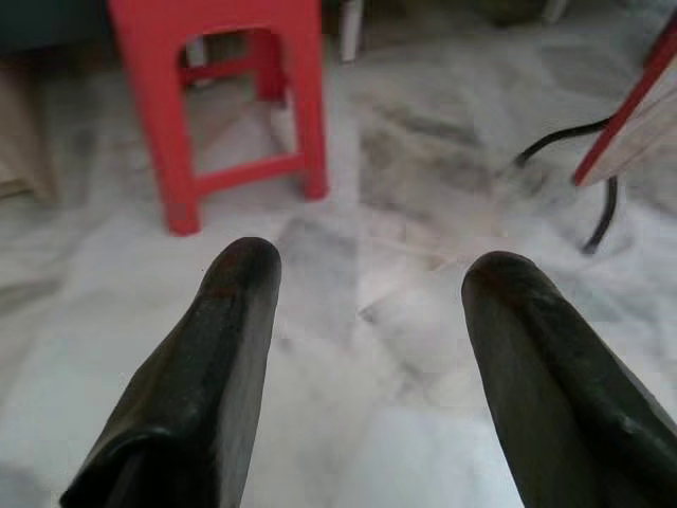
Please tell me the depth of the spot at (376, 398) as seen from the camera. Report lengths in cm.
Looks like 72.5 centimetres.
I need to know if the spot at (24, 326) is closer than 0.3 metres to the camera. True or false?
false
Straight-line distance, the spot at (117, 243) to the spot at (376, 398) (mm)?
It comes to 571 millimetres.
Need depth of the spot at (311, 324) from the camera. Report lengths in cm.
That's 78.3 centimetres.
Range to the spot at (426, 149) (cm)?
Somewhere near 104.6 centimetres.
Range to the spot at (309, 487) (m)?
I'd estimate 0.646 metres.
